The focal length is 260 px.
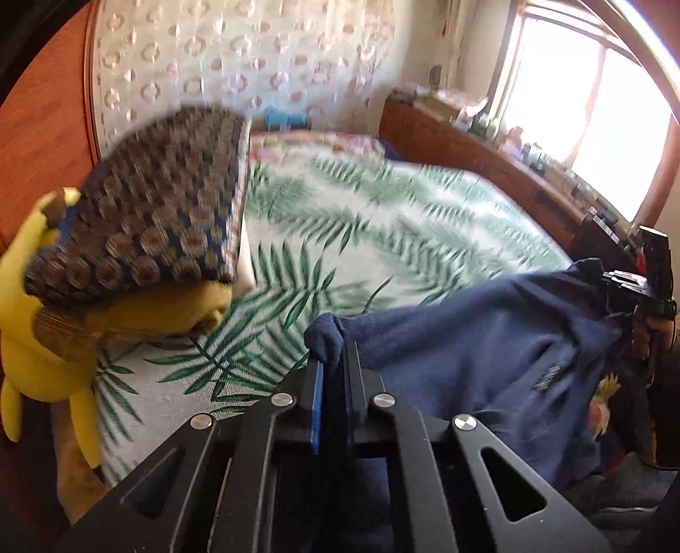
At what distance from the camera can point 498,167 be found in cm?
121.1

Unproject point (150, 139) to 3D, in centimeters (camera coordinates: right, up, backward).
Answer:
(-18.6, 14.9, -18.7)

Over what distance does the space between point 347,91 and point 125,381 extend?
2.215 meters

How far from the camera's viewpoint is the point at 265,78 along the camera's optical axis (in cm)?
139.7

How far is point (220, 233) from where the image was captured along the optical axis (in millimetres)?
135

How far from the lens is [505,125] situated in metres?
1.342

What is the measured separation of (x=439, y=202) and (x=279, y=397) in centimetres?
36.3

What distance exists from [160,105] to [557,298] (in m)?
2.156

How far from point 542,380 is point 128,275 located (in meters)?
0.277

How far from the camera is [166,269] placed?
0.113 meters

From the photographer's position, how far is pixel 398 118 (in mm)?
1787

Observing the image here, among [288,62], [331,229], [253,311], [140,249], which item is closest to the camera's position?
[140,249]

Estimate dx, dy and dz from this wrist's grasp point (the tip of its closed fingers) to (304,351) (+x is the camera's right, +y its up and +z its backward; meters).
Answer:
(-0.019, -0.008, -0.040)

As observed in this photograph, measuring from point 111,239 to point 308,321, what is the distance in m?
0.145

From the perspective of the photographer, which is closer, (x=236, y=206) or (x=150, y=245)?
(x=150, y=245)

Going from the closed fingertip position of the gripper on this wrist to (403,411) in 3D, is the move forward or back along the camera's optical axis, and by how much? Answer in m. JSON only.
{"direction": "back", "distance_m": 0.063}

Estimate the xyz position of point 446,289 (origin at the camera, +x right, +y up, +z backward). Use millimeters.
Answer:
(108, -3, -234)

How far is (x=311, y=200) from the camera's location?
28.7 centimetres

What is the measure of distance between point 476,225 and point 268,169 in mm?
306

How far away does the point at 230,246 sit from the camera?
136 millimetres

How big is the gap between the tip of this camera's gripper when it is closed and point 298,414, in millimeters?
60

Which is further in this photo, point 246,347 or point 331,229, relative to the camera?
point 331,229

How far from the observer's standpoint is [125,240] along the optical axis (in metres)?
0.113

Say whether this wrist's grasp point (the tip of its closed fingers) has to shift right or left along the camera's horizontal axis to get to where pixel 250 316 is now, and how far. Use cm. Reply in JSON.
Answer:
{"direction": "left", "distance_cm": 5.9}

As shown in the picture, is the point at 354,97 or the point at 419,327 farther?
the point at 354,97

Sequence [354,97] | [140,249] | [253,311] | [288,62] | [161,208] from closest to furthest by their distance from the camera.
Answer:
1. [140,249]
2. [161,208]
3. [253,311]
4. [288,62]
5. [354,97]

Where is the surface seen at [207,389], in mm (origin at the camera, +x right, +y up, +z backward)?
(-76, -62, -138)
